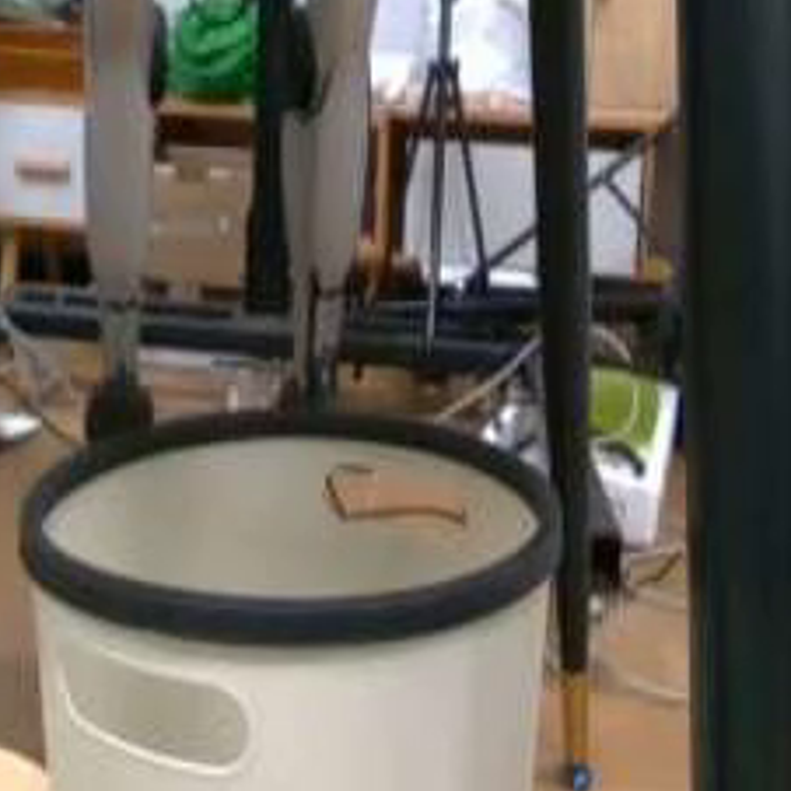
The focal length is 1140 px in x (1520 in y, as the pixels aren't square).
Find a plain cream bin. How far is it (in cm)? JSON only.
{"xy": [292, 607], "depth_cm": 38.2}
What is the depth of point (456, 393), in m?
2.018
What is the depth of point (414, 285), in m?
2.389
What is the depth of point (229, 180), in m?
2.264
